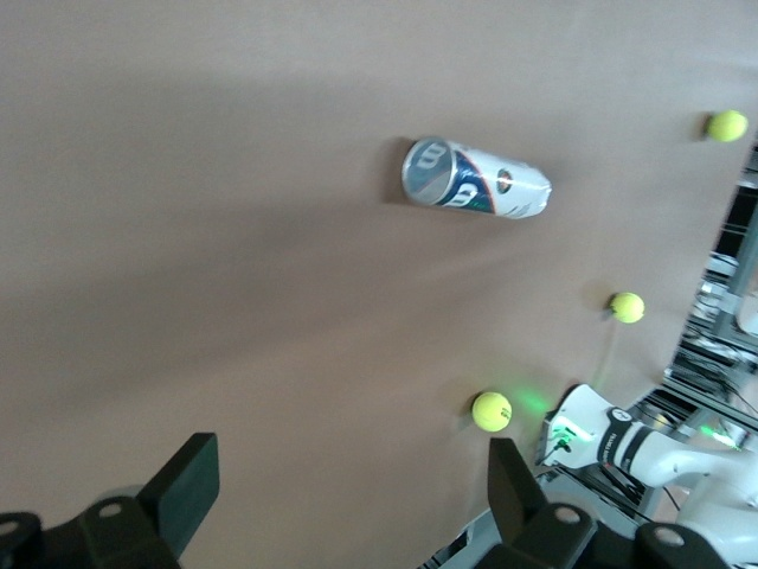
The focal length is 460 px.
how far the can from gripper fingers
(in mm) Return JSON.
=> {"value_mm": 405}
